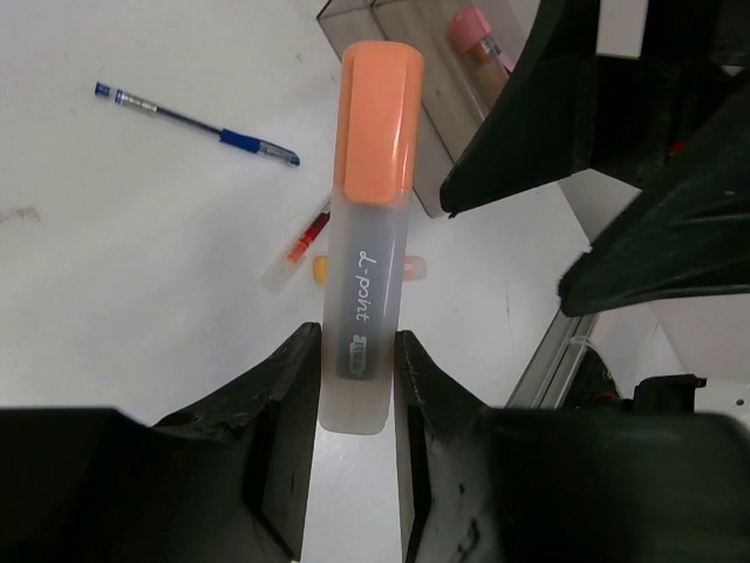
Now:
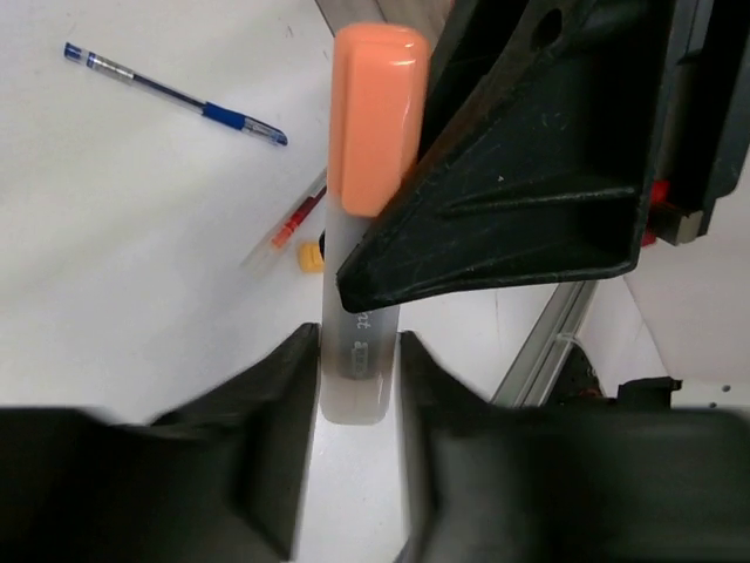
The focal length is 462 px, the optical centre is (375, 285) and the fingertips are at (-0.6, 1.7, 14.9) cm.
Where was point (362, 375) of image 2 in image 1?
[361, 374]
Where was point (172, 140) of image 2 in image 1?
[193, 165]
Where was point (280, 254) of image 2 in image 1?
[296, 268]
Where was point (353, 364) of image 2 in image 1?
[351, 360]
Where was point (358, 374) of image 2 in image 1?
[356, 372]
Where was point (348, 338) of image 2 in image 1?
[347, 332]
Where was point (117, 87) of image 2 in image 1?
[142, 119]
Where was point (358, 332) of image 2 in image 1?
[356, 325]
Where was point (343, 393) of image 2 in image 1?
[342, 395]
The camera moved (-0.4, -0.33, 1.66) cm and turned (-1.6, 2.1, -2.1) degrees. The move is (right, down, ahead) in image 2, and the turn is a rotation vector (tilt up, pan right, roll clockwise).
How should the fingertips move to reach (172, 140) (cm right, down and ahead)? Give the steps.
In image 1: (193, 165)
Lens distortion: small
Without the rotation = (193, 165) rotated by (1.6, -2.1, 2.1) degrees = (176, 142)
Shift in x = 176 − 172 = 4 px, too small to triangulate
Depth by eye ≈ 31.0 cm
Right of the camera ≈ -13.7 cm
Down from the camera ≈ -9.9 cm
Offset = (right, down, depth) − fingertips = (-13.7, -9.9, 31.0) − (-0.6, 1.7, 14.9) = (-13.1, -11.6, 16.1) cm
Between the fingers? no
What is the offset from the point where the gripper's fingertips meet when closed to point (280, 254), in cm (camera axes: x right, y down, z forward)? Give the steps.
In image 1: (296, 268)
Lens distortion: small
Without the rotation = (296, 268) rotated by (1.6, -2.1, 2.1) degrees = (279, 252)
Shift in y = 252 − 254 = -2 px, too small to triangulate
Depth by eye ≈ 35.0 cm
Right of the camera = (x − centre x) × depth / focal length = (280 − 375) × 35.0 / 462 = -7.2 cm
Down from the camera = (y − centre y) × depth / focal length = (254 − 285) × 35.0 / 462 = -2.3 cm
Offset = (right, down, depth) − fingertips = (-7.2, -2.3, 35.0) − (-0.6, 1.7, 14.9) = (-6.6, -4.0, 20.1) cm
Between the fingers? no
